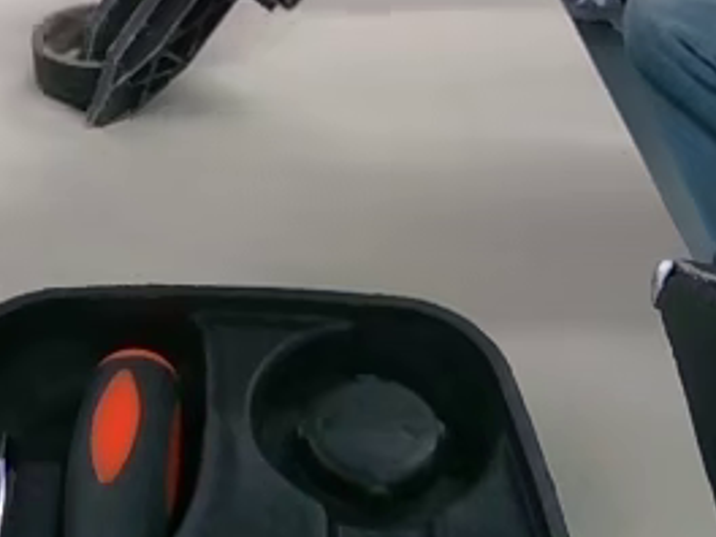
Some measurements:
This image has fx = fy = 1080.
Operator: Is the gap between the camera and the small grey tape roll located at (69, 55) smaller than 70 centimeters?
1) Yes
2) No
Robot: 1
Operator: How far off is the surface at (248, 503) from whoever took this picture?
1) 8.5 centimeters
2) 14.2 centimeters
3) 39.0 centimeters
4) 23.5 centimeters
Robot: 4
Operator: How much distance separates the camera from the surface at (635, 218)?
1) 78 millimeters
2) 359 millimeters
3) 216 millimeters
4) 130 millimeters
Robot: 2
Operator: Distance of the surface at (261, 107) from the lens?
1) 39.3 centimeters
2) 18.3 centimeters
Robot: 1
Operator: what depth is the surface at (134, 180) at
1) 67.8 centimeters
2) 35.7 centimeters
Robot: 2
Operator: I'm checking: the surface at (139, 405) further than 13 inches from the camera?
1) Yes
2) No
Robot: 2
